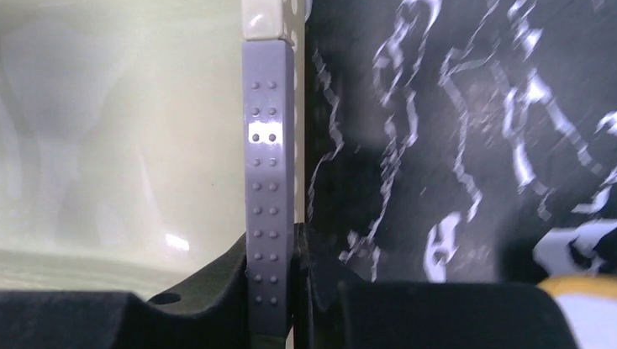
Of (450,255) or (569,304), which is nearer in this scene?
(569,304)

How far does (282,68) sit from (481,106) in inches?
4.02

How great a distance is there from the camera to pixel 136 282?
0.214 m

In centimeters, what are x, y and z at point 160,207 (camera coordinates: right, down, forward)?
(-8.2, 1.8, 19.9)

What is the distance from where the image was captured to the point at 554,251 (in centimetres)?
16.0

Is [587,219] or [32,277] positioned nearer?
[587,219]

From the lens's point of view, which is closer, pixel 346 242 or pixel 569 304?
pixel 569 304

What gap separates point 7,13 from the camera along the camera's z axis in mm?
200

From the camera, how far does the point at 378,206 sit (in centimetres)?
17.6

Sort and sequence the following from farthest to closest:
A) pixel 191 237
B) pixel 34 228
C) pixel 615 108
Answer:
pixel 34 228
pixel 191 237
pixel 615 108

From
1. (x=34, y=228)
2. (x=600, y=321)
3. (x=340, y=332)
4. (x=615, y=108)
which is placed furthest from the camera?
(x=34, y=228)

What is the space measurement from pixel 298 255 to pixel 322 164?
0.077 m

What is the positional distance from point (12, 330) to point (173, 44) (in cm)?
17.4

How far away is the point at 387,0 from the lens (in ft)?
0.519

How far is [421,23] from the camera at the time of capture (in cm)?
15.7

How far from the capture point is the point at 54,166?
21.3cm

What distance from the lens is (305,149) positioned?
0.180 meters

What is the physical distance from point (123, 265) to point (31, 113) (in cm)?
10.4

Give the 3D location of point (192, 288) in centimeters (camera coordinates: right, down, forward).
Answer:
(-2.6, 2.5, 7.9)

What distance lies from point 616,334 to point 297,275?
0.109 m

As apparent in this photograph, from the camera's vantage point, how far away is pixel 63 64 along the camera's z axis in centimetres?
19.8

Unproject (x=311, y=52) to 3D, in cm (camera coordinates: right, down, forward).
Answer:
(0.1, -5.6, 17.0)

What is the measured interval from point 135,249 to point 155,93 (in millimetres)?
91
